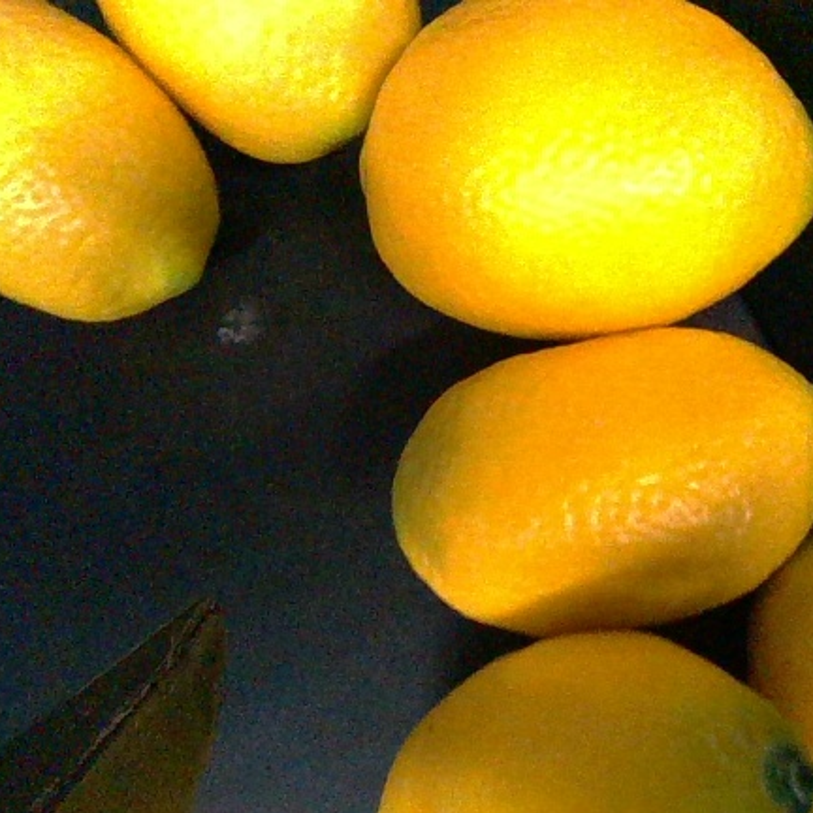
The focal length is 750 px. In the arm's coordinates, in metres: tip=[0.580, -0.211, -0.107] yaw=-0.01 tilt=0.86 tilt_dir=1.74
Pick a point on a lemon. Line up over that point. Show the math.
Lemon: at (591, 783)
Spot straight below the gripper: (544, 640)
Offset right in the image ≈ 0.008 m
Offset up in the image ≈ -0.020 m
Image right, in the arm's axes = (cos(yaw), sin(yaw)) = (cos(-0.01), sin(-0.01)) = (1.000, -0.010)
Image up, in the arm's axes = (-sin(yaw), cos(yaw)) = (0.010, 1.000)
Move = offset right * image right + offset up * image up = 0.008 * (1.000, -0.010) + (-0.020) * (0.010, 1.000) = (0.008, -0.020) m
Target = tip + move = (0.580, -0.211) + (0.008, -0.020) = (0.588, -0.231) m
Length of the move = sqrt(0.008^2 + (-0.020)^2) = 0.022 m
Lined up before moving (within 0.02 m)? 0.022 >= 0.02, so no
